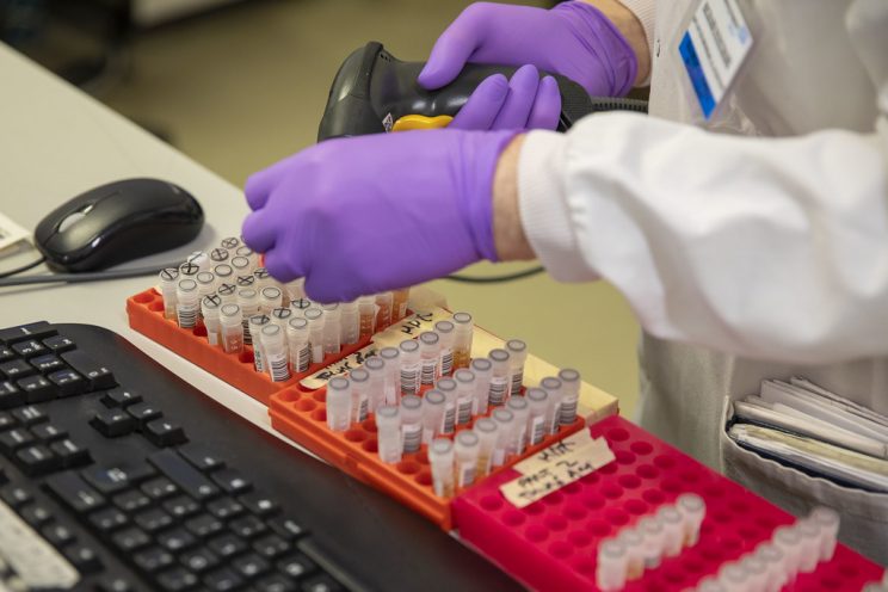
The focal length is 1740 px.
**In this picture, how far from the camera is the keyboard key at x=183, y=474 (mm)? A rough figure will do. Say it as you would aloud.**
Eight hundred thirty-seven millimetres.

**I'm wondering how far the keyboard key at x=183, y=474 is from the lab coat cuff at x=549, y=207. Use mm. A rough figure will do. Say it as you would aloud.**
Two hundred eighteen millimetres.

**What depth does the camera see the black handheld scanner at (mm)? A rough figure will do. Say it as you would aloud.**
One thousand thirty-four millimetres.

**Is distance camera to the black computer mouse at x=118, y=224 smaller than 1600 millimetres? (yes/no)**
Yes.

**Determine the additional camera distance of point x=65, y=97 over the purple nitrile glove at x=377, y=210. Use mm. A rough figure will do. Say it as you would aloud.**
Four hundred ten millimetres.

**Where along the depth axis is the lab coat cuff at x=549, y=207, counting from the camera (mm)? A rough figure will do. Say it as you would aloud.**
Eight hundred thirty-five millimetres.

